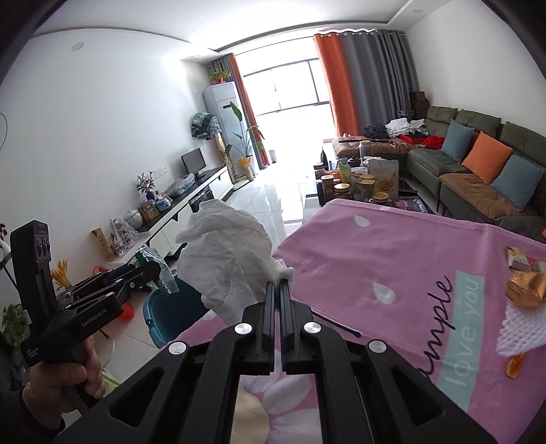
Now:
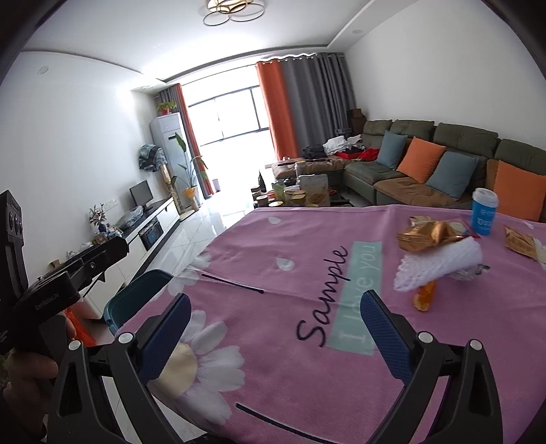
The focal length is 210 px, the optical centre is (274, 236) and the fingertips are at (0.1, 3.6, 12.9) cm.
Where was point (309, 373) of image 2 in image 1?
out of view
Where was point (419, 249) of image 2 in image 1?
[525, 305]
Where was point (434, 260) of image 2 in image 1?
[538, 326]
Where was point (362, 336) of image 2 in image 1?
[464, 407]
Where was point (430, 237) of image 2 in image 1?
[536, 293]
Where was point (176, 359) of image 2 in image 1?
[241, 416]
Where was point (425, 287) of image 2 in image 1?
[522, 353]
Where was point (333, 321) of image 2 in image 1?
[435, 385]
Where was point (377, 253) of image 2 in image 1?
[479, 293]
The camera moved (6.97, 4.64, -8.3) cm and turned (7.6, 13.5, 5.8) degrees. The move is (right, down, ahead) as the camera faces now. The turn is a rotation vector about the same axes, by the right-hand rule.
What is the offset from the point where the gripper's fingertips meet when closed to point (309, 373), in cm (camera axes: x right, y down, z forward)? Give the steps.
In image 1: out of view, so can't triangulate
Estimated depth ≈ 16.3 cm
Right of the camera ≈ 3.2 cm
Down from the camera ≈ 12.6 cm
From the fingertips = (right, down, depth) − fingertips = (3.2, 12.6, 16.3) − (0.1, 3.6, 12.9) = (3.1, 9.0, 3.4) cm
Between the fingers? no
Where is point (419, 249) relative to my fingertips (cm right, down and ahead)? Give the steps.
In image 1: (525, 305)
Lens distortion: too large to triangulate
Estimated depth ≈ 21.8 cm
Right of the camera ≈ 18.1 cm
Down from the camera ≈ 1.6 cm
From the fingertips = (right, down, depth) − fingertips = (18.1, 1.6, 21.8) − (0.1, 3.6, 12.9) = (18.0, -2.0, 8.9) cm
Between the fingers? no
